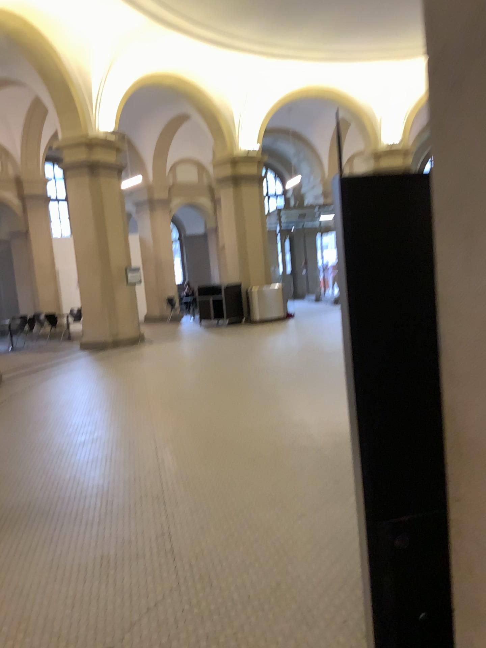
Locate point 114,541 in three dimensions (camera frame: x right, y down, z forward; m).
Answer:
(-0.76, 1.29, 3.17)

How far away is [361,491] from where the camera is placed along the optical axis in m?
1.80

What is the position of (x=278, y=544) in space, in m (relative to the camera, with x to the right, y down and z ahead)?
(0.19, 1.23, 2.98)

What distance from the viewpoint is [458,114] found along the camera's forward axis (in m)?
0.98

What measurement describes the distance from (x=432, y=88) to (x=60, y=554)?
3.03 meters

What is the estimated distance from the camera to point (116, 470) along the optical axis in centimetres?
432

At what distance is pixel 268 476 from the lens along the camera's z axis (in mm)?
3977

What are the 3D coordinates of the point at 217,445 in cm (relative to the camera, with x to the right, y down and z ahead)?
(-23, 109, 475)

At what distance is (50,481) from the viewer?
4.21m

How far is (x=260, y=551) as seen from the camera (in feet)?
9.56

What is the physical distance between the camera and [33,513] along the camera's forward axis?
12.0 feet

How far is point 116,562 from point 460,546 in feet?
7.57

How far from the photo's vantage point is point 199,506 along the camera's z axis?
11.7ft

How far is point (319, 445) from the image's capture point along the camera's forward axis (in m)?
4.58
